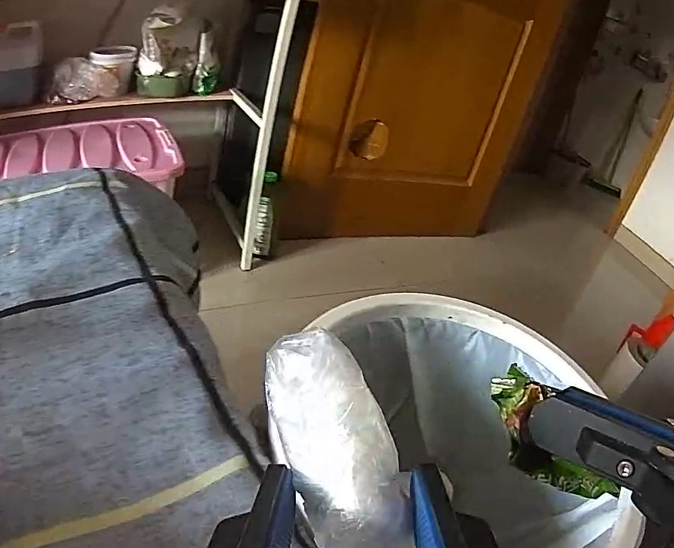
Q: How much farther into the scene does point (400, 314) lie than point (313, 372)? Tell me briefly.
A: 236 millimetres, approximately.
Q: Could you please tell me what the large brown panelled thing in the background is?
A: A wooden door.
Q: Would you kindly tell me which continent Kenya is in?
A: Africa.
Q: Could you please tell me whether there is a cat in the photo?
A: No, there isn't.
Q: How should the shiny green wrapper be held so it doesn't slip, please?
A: Pinch it gently but firmly.
